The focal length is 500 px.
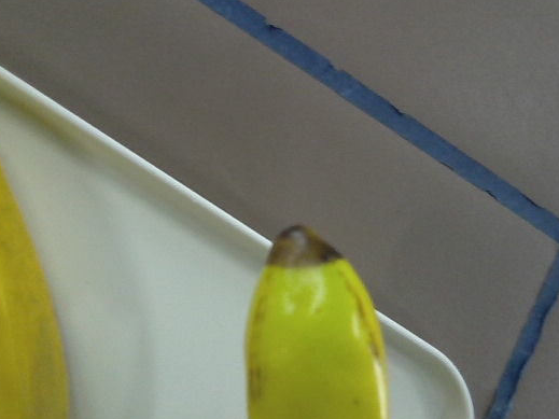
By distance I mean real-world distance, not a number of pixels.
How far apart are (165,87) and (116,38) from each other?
26 mm

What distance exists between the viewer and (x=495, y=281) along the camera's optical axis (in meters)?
0.227

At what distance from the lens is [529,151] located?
232 millimetres

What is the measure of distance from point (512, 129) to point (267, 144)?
11.5 cm

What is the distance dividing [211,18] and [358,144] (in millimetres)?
79

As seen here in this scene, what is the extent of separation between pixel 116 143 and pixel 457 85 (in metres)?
0.148

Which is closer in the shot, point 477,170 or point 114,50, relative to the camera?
point 114,50

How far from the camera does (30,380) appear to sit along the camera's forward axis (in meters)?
0.151

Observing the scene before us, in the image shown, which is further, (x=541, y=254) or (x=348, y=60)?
(x=541, y=254)

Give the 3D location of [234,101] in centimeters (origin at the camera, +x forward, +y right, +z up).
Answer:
(20.0, -1.8, 4.3)

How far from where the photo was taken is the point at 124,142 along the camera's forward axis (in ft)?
0.621

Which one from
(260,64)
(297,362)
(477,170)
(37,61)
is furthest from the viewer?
(477,170)

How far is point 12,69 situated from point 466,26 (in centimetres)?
19.0

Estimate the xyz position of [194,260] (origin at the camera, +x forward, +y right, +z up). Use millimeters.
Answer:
(193, -33, -20)

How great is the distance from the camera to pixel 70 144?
0.182 metres

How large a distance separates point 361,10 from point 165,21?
0.083 meters

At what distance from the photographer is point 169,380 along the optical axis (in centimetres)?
19.1

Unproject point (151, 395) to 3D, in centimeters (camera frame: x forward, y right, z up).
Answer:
(18.9, -4.8, -7.0)

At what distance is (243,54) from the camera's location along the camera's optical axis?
20.2 centimetres

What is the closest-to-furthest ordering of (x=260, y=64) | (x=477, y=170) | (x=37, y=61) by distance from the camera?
(x=37, y=61) → (x=260, y=64) → (x=477, y=170)

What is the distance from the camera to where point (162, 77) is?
0.635 feet

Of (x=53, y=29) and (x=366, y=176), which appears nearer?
(x=53, y=29)

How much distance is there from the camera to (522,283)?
230 millimetres
